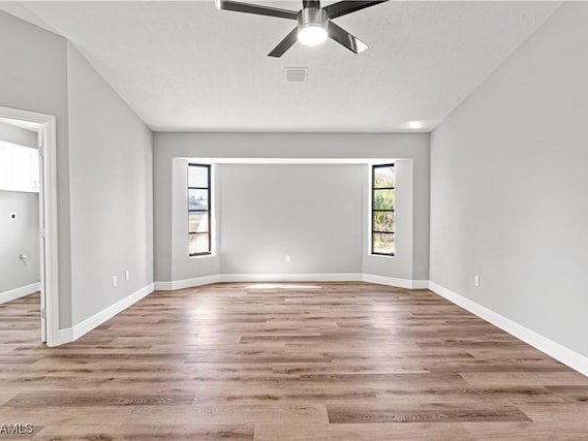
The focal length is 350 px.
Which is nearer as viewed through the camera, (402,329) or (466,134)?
(402,329)

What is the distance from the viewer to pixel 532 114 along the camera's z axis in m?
3.23

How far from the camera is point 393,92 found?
425cm

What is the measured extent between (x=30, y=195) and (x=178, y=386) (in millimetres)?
4528

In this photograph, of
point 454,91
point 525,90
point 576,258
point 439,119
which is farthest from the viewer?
point 439,119

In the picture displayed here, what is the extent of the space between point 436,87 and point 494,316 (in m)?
2.74

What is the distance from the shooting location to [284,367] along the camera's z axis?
2777 millimetres

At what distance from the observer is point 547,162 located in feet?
10.0

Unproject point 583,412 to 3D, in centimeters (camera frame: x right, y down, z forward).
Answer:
(180, 119, 215)

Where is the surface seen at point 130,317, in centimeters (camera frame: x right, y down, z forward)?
(-196, 117, 414)

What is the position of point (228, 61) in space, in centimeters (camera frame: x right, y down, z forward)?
(-67, -164, 355)

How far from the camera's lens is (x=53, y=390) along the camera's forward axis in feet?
7.92

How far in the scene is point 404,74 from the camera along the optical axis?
3.86 metres

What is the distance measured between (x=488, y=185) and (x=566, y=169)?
1.16m

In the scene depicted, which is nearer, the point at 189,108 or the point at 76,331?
the point at 76,331

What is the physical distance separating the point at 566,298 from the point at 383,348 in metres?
1.54

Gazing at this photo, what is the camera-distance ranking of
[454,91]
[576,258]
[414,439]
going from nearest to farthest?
[414,439] → [576,258] → [454,91]

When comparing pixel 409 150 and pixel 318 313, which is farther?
pixel 409 150

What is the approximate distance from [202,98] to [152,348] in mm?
2957

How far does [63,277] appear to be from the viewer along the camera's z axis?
3242mm

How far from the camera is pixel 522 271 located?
340 cm

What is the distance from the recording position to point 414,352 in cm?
307

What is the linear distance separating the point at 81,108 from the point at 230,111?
183cm
